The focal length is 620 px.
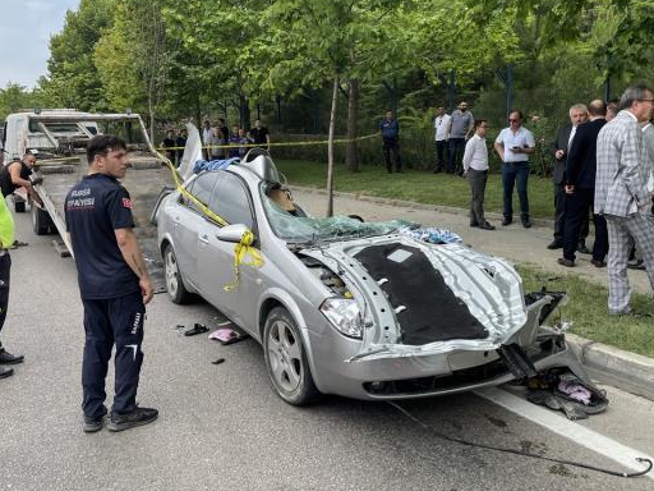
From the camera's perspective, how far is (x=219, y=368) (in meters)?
4.96

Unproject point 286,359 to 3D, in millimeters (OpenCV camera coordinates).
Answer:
(-274, 779, 4221)

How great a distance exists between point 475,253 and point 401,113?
19198mm

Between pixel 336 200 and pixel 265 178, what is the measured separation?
8919mm

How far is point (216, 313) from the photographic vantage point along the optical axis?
21.2 feet

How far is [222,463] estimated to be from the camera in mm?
3494

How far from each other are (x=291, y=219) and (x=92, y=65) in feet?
109

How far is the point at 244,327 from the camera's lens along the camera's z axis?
4.92 m

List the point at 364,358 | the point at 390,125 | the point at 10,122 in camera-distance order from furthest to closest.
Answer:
the point at 390,125, the point at 10,122, the point at 364,358

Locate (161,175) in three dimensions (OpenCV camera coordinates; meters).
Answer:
(-2.72, -1.14, 10.22)

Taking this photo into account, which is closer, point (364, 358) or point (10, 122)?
point (364, 358)

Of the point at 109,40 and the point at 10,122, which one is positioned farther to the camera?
the point at 109,40

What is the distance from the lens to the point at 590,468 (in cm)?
335

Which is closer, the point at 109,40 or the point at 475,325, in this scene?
the point at 475,325

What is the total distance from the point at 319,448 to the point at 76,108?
3433cm

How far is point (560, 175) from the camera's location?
8.37 metres

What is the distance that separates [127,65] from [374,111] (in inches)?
368

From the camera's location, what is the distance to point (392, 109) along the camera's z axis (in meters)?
20.1

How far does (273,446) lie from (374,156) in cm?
1645

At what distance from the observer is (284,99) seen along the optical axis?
2643 cm

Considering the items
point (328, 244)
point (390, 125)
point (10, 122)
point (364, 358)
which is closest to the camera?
point (364, 358)

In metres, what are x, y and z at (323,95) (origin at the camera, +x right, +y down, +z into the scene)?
(-0.13, -6.05, 25.18)

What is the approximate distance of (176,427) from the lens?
3.97m
